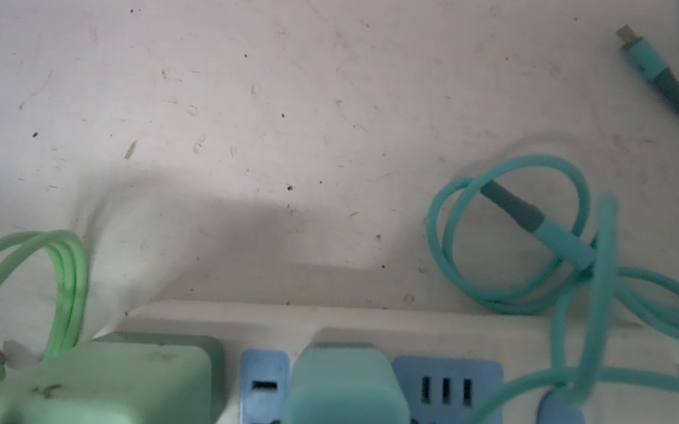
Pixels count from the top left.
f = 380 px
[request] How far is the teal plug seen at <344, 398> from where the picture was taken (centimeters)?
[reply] 7.4 cm, roughly.
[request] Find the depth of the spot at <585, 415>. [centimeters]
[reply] Somewhere near 11.2 cm.
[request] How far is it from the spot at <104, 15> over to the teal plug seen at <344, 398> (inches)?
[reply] ~6.7 in
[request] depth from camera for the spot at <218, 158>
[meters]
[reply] The camera is 0.154 m from the spot at <218, 158>.
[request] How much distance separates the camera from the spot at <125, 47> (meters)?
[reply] 0.159 m or so.
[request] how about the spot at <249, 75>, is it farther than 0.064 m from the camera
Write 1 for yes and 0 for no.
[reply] 1
